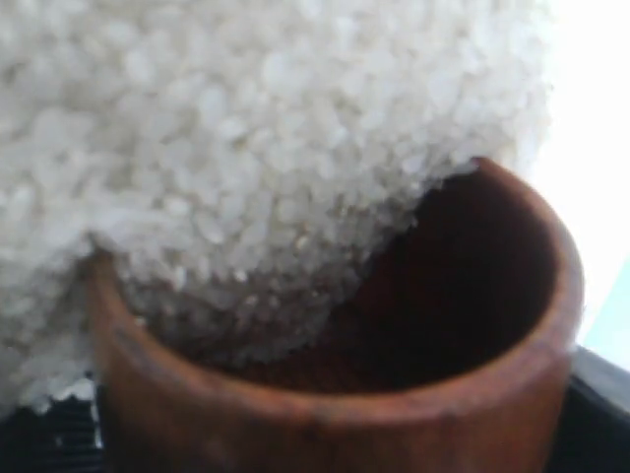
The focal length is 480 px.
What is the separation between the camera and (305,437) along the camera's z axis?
5.3 cm

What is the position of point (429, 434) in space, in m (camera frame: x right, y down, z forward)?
(0.013, 0.024, 0.055)

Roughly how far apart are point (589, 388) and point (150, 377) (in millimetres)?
63

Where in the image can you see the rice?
[246, 149]

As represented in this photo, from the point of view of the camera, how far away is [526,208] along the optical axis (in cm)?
8.5

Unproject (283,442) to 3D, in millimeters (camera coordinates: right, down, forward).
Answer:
(-3, 25, 54)

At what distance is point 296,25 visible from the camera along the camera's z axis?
0.064 meters

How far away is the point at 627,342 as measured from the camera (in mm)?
363

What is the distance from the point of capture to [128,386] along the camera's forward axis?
0.061 meters

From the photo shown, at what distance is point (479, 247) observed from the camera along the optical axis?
9.5 centimetres

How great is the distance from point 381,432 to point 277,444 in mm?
12

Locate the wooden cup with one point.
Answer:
(335, 413)

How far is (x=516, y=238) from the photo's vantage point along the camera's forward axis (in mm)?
88

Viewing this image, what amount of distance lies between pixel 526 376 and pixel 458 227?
0.139ft

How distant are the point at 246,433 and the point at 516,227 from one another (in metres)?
0.059

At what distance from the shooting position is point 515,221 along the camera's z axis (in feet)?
0.286
